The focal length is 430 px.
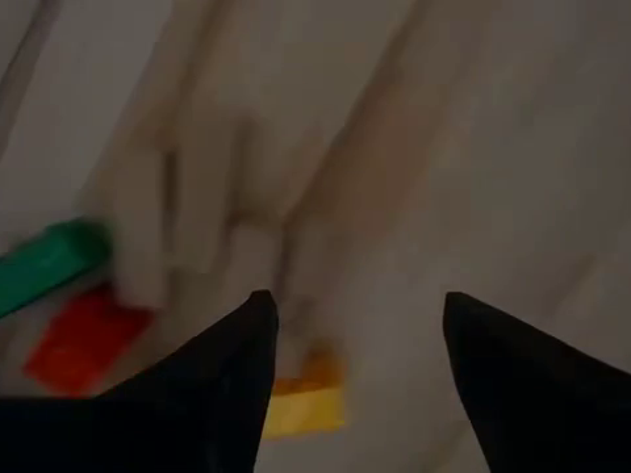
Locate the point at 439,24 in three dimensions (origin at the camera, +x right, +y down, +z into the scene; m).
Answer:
(0.056, -0.095, 0.189)

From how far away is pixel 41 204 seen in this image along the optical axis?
21.5 cm

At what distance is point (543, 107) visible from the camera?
19.3 cm

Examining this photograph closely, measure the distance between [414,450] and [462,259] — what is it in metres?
0.109

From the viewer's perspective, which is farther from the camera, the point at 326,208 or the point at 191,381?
the point at 326,208

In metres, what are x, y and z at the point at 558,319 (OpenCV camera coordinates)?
(0.123, 0.042, 0.211)

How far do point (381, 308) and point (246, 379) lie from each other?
0.146m

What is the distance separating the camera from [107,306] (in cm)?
20.4

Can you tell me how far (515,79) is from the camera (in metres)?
0.191

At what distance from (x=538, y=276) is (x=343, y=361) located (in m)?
0.107

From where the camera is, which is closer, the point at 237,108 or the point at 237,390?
the point at 237,390

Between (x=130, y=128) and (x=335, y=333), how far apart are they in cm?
14.2

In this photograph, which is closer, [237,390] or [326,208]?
[237,390]

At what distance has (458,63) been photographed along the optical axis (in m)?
0.192

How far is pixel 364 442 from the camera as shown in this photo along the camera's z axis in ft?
0.755

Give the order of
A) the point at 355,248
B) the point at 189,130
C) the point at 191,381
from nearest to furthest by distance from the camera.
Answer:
the point at 191,381 < the point at 189,130 < the point at 355,248

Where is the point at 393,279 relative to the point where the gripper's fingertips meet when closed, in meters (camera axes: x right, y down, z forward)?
(0.026, 0.001, 0.103)

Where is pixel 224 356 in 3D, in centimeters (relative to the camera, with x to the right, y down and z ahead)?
(-1.5, 2.0, 7.0)

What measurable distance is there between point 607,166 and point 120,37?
9.27 inches

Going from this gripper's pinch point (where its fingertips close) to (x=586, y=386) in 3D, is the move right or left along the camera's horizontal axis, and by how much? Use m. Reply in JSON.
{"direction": "right", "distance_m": 0.026}

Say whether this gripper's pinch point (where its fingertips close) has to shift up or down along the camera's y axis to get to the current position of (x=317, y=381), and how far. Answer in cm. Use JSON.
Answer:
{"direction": "down", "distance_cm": 4.9}

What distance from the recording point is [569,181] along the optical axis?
198 millimetres

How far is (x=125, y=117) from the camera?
205mm

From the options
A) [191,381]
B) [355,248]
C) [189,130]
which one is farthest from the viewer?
[355,248]

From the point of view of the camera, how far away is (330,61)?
0.195m

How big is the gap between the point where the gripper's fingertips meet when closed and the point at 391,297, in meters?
0.108

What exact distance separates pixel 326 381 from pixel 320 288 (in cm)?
4.5
